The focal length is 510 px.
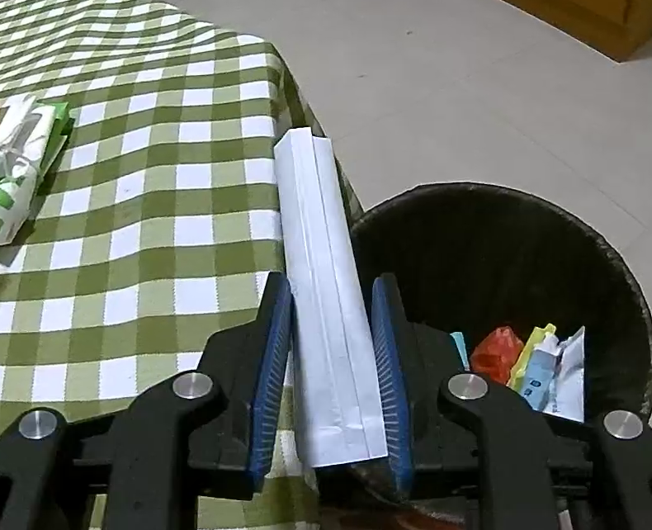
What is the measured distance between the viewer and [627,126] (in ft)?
3.38

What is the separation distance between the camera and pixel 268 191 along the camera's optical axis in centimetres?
19.7

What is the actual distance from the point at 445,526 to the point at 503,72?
3.572 feet

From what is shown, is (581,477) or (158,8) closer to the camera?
(581,477)

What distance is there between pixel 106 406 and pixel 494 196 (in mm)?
272

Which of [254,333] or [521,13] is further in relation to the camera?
[521,13]

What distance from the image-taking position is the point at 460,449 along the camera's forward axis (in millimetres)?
73

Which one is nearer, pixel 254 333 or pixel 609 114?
pixel 254 333

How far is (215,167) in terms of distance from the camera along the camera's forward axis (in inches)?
7.94

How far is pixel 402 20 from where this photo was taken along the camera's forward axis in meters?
1.32

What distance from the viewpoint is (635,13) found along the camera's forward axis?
1.05 metres

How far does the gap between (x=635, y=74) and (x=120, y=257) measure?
1.43 meters

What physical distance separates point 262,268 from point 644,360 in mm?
241

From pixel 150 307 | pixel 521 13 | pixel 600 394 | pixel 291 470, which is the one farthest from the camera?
pixel 521 13

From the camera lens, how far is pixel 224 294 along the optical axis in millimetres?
168

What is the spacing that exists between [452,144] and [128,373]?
0.97 meters

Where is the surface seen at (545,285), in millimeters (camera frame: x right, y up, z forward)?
(156, -19, 343)

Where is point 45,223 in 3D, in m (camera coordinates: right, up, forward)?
(-0.119, 0.013, 0.193)

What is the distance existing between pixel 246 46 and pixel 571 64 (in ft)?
3.98

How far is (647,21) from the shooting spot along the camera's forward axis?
3.728ft

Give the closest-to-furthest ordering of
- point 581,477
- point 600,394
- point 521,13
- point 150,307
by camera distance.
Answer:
point 581,477 → point 150,307 → point 600,394 → point 521,13

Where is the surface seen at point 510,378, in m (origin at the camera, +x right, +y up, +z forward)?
(0.114, -0.075, 0.302)

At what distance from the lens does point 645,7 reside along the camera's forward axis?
107.3 centimetres
